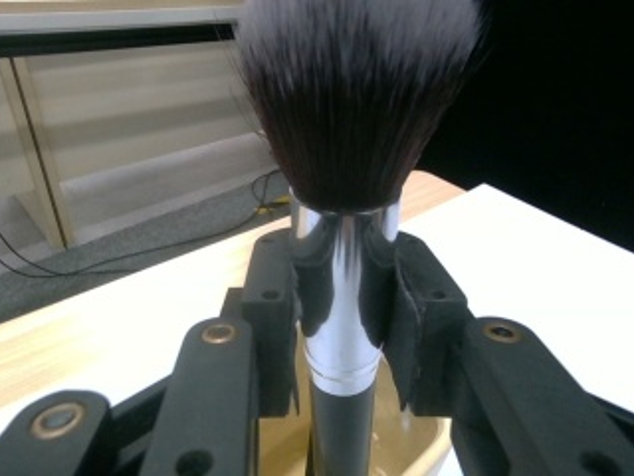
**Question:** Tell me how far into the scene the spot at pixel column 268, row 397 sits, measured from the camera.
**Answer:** Maybe 81 mm.

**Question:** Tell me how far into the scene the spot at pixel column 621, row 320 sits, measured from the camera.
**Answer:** Maybe 381 mm.

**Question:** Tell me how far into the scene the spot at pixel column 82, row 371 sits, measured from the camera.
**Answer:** Maybe 277 mm.

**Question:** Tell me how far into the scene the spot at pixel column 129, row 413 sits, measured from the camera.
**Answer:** Maybe 63 mm.

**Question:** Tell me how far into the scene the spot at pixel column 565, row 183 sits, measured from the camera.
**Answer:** Maybe 947 mm.

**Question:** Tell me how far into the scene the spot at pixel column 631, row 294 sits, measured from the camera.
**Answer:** Maybe 413 mm.

